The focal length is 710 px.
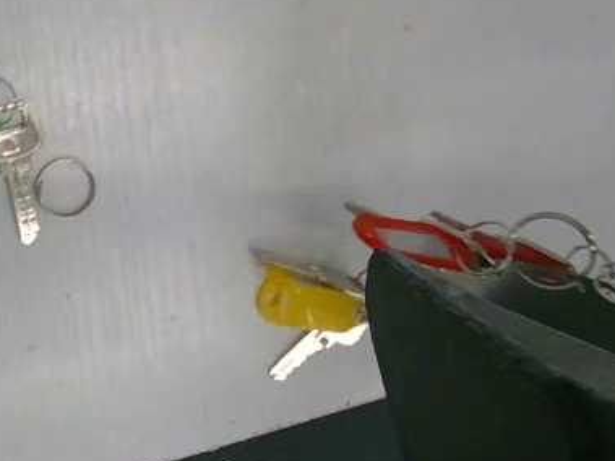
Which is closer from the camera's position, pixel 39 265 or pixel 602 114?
pixel 39 265

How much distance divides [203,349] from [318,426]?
72 mm

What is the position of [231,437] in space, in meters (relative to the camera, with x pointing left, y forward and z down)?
(0.035, 0.317, 0.091)

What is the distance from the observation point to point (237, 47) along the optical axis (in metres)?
0.289

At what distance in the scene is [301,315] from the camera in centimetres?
31.5

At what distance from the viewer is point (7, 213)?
25.1 centimetres

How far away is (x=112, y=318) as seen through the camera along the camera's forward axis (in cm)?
28.0

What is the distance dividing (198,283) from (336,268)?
0.222 feet

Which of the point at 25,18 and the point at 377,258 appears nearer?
the point at 377,258

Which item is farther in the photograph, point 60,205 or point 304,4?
point 304,4

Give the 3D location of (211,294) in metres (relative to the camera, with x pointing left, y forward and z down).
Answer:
(0.041, 0.301, 0.027)

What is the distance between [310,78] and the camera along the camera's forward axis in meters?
0.310

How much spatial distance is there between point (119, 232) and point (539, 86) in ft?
0.743

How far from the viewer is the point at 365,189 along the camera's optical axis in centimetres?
33.3

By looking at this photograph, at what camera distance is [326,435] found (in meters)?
0.343

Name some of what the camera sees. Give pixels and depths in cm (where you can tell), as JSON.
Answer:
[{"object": "green-tagged key", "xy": [13, 163], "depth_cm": 24.9}, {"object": "yellow-capped key", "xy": [304, 304], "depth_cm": 31.3}, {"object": "red tag", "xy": [421, 241]}, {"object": "loose small split ring", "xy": [62, 187]}]

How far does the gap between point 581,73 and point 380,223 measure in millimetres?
147

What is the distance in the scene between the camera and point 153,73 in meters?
0.272
